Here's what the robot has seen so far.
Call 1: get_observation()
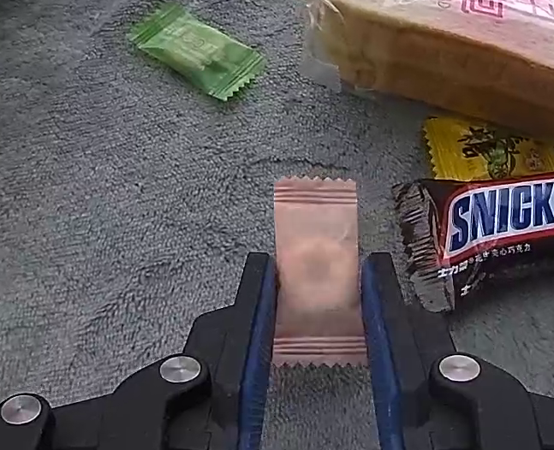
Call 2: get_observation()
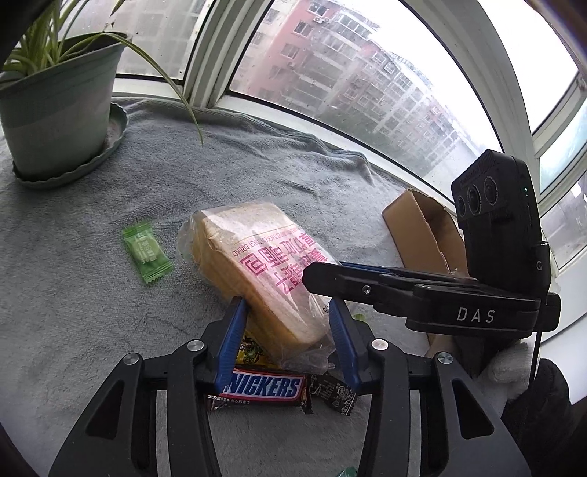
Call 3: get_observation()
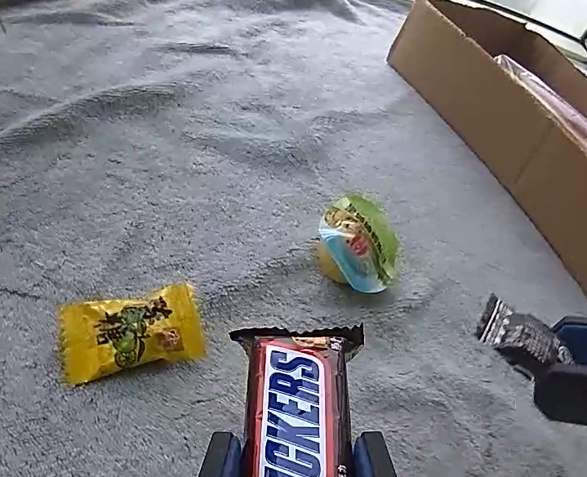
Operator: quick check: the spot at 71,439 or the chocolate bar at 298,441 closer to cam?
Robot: The chocolate bar at 298,441
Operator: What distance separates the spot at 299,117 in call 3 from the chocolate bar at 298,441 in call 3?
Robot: 20.3 cm
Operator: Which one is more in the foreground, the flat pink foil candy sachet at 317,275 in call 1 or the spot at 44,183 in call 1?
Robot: The flat pink foil candy sachet at 317,275 in call 1
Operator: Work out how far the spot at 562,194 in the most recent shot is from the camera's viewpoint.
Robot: 26.5 cm
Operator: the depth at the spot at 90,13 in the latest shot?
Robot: 29.1 cm
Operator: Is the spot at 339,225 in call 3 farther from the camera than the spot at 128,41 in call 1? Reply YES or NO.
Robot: YES
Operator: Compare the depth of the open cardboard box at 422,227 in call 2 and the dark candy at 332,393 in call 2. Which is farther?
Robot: The open cardboard box
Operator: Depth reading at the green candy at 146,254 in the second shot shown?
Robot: 13.7 cm
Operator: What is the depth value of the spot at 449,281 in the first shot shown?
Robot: 13.1 cm
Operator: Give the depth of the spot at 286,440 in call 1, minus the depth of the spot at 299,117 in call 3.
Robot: -15.3 cm
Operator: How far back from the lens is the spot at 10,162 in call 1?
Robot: 15.3 cm
